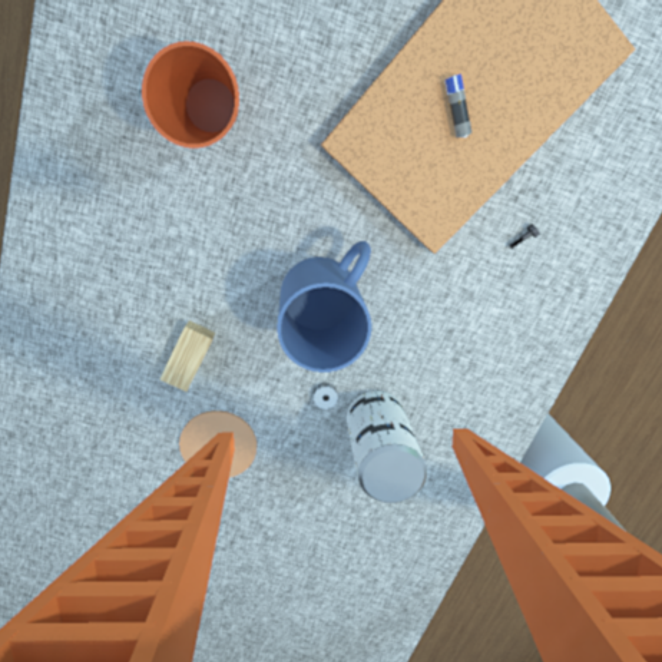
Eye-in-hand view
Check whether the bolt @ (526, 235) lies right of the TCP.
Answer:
Yes.
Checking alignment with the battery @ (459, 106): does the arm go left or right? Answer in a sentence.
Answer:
To line up with the battery @ (459, 106), the gripper must shift right.
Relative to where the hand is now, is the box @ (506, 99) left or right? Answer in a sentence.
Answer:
In the photo, the box @ (506, 99) is found to the right of the gripper.
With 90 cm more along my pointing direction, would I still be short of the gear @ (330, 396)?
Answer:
No.
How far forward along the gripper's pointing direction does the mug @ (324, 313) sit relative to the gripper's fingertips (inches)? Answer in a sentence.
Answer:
Projected onto the approach axis, the distance from the fingertips to the mug @ (324, 313) comes to 15.6 in.
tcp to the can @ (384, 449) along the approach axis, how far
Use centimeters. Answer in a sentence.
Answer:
The approach depth from the fingertips to the can @ (384, 449) is about 28.4 cm.
